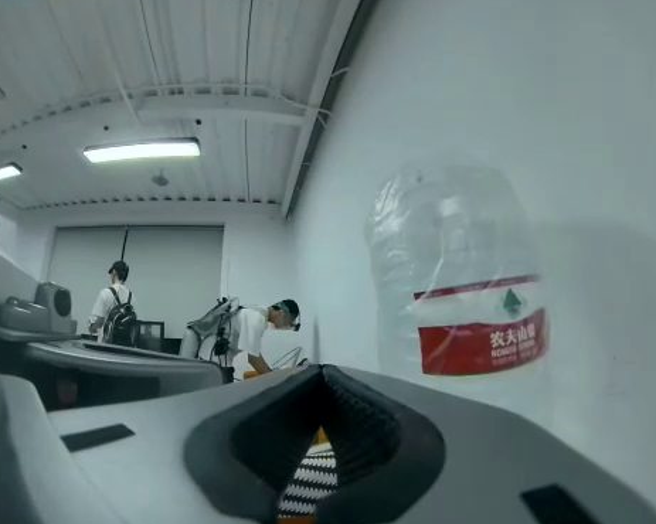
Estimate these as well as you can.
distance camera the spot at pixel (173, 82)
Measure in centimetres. about 116.3 cm
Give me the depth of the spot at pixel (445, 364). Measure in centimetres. about 21.0 cm
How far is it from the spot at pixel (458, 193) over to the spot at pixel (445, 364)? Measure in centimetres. about 21.0 cm
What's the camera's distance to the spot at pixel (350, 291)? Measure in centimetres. about 116.0 cm
